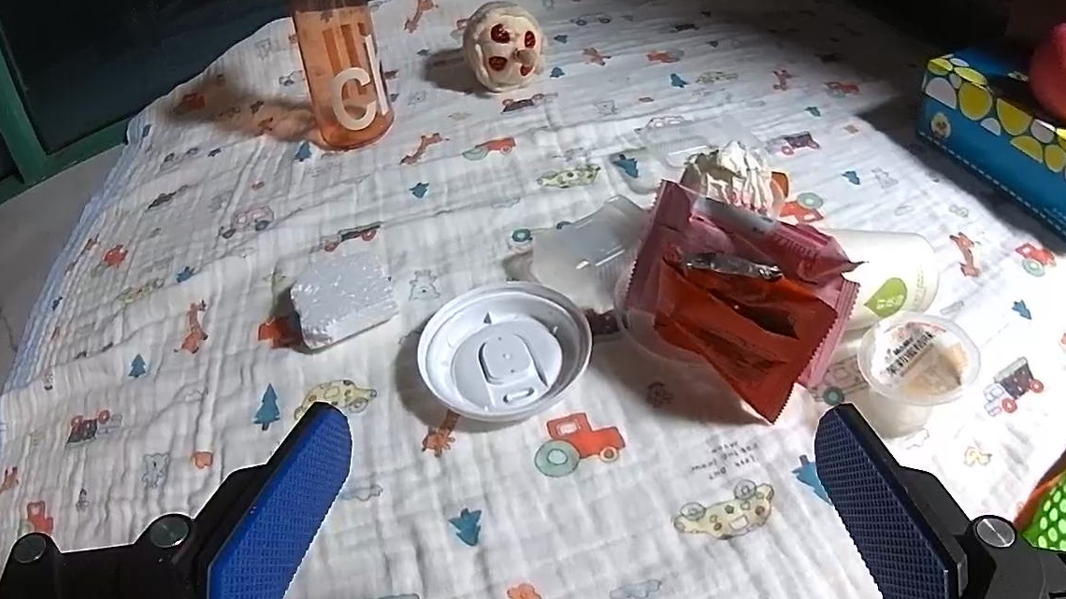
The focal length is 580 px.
**Question:** Grasp planning: width of the small round toy at column 503, row 36?
**Answer:** 7.9 cm.

**Question:** Give me the range from the camera to the white plastic lid at column 503, row 349.
**Answer:** 32.2 cm.

**Question:** Which is farther out, the small round toy at column 503, row 36 or the red apple at column 1054, row 65?
**Answer:** The small round toy.

